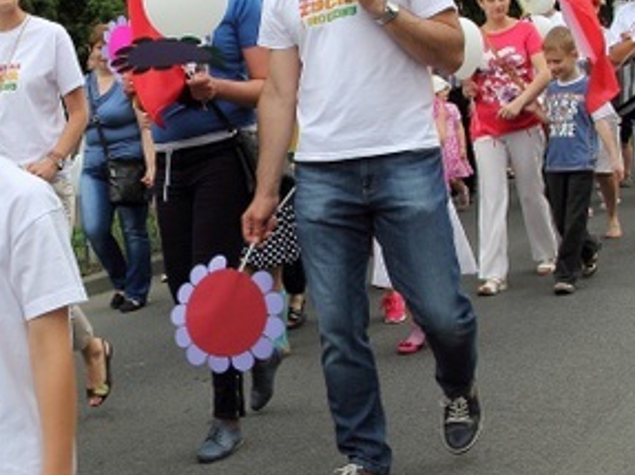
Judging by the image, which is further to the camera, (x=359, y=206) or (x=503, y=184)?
(x=503, y=184)

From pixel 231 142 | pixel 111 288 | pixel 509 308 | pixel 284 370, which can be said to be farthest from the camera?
pixel 111 288

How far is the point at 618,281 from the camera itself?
928 cm

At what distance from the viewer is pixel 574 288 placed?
908cm

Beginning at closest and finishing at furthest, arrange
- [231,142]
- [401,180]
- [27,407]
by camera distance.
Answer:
[27,407], [401,180], [231,142]

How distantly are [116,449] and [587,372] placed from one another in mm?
2211

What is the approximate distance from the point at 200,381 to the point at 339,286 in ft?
8.29

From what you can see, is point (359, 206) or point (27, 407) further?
point (359, 206)

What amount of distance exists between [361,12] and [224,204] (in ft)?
3.87

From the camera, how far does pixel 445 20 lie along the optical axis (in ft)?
15.5

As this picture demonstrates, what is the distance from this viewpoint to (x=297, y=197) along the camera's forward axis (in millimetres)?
4911

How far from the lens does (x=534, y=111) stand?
9.11m

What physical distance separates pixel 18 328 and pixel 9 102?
3678 millimetres

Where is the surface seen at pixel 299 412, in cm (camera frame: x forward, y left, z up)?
(628, 8, -75)

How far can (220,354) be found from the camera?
496cm

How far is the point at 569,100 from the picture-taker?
9357mm

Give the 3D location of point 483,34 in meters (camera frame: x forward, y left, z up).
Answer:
(9.32, -1.04, 1.29)

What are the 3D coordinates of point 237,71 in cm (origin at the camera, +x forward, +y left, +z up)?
(562, 31, 64)

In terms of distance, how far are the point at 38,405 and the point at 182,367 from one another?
4999 mm

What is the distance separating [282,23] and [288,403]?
86.0 inches

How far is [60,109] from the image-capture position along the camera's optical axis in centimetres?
635

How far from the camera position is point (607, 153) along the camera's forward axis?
10.8 metres

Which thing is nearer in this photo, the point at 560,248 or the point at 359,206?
the point at 359,206
